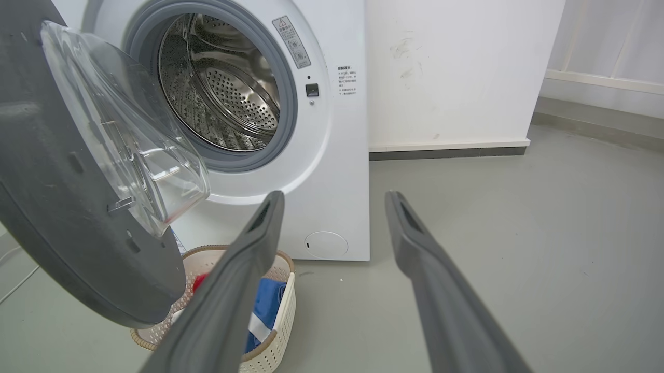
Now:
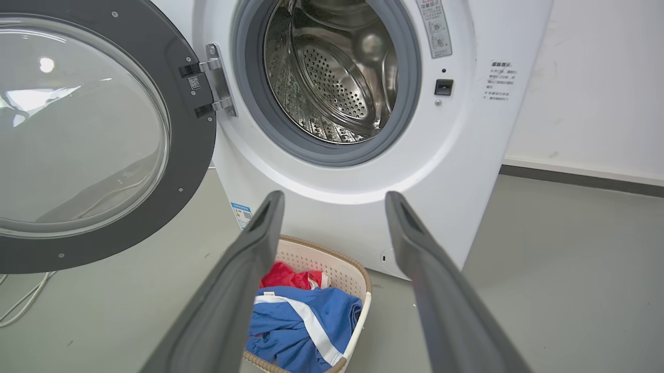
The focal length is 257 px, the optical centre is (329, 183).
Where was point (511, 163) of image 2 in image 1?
[404, 149]
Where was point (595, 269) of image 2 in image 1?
[477, 218]
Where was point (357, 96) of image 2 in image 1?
[265, 109]
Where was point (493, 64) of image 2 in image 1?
[338, 68]
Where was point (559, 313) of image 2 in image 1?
[454, 257]
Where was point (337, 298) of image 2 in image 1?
[266, 286]
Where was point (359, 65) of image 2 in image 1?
[260, 81]
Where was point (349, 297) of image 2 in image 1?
[278, 282]
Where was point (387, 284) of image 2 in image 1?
[318, 269]
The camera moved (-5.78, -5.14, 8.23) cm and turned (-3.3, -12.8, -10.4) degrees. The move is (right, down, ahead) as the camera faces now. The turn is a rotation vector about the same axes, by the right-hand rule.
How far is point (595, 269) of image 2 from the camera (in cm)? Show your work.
In image 1: (477, 218)
Lens distortion: too large to triangulate
Depth ≈ 61.8 cm
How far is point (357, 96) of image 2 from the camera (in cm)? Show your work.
In image 1: (265, 109)
Lens distortion: small
With the camera's turn undone = (265, 109) rotated by (3.3, 12.8, 10.4) degrees = (338, 90)
Parallax in x = 338 - 357 = -19 px
Pixels from centre = 338 - 329 = 9 px
Depth = (focal length · move right - pixels from centre · move ahead) / parallax = (257 · (-5.78) - 9 · 8.23) / (-19) = (-1485.46 - 74.07) / (-19) = -1559.53 / (-19) = 82.1 cm
